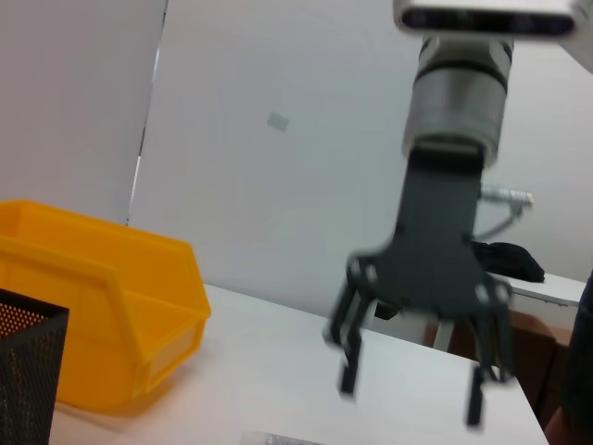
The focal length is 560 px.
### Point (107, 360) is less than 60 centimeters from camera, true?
Yes.

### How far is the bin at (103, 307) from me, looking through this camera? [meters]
Around 0.41 meters.

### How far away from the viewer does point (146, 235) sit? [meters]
Around 0.54 meters.

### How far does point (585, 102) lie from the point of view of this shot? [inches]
Around 103 inches.

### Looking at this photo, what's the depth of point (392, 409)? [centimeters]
Around 56 centimeters.

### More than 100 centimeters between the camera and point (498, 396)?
No.

